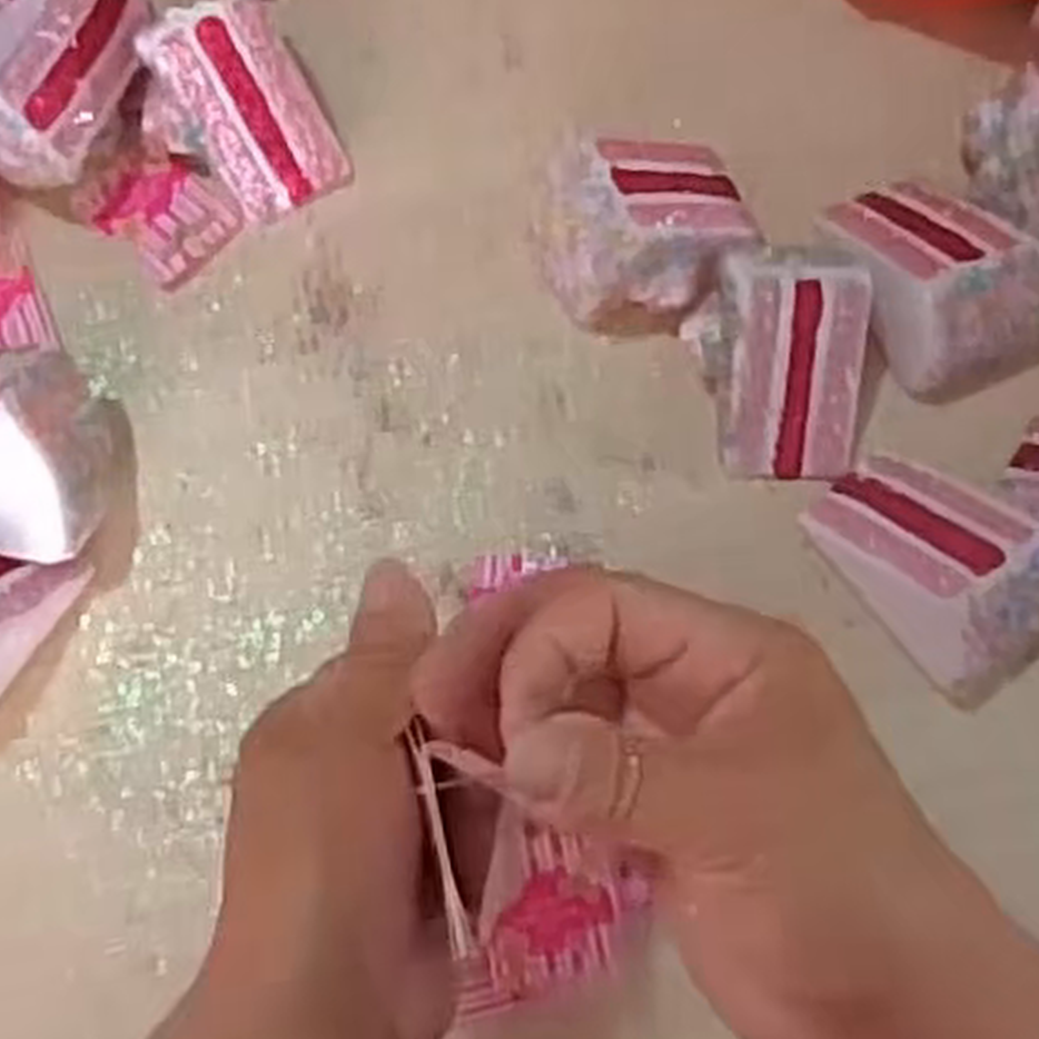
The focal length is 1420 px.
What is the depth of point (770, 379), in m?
0.501
